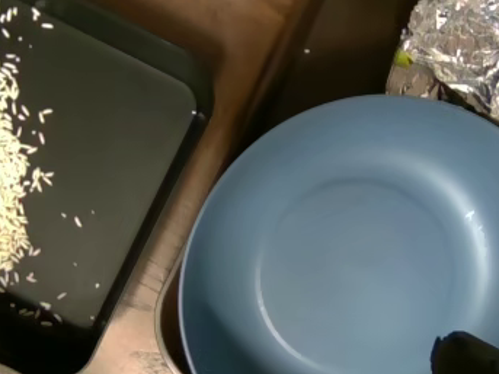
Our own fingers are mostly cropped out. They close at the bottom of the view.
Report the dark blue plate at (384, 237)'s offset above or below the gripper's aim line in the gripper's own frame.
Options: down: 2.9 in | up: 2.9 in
down: 2.9 in

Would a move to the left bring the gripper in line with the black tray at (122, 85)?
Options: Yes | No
Yes

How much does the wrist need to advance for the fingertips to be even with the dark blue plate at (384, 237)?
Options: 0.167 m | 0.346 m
0.167 m

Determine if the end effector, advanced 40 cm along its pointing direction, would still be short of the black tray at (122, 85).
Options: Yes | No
No

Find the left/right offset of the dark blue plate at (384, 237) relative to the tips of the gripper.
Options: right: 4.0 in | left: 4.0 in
right: 4.0 in

